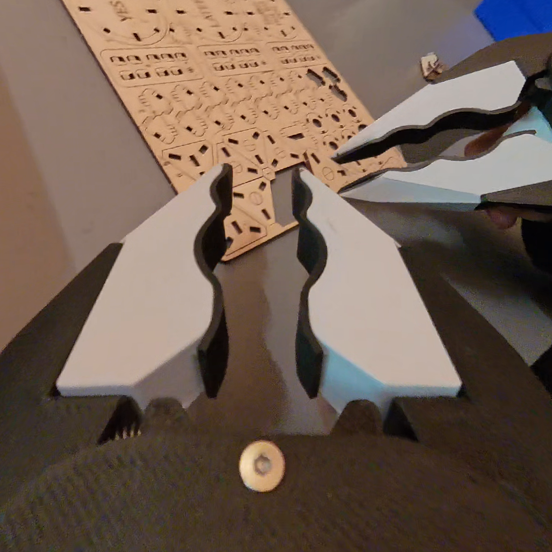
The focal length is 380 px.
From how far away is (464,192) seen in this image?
17.0 centimetres

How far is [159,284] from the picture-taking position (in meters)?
0.084

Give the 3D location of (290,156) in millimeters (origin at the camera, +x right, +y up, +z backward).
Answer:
(9, 74, -221)

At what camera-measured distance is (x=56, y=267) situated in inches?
5.56

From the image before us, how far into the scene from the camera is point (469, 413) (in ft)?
0.216

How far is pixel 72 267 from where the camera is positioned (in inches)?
5.68

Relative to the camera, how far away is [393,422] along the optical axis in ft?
0.230

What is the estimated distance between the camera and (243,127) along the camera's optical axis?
8.24 inches

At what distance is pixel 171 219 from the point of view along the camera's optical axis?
10.2 centimetres

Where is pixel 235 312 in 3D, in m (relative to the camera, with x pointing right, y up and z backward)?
(-0.018, -0.014, -0.173)

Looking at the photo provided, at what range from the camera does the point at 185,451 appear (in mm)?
57

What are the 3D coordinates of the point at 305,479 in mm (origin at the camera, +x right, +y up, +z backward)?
(4, -25, -55)
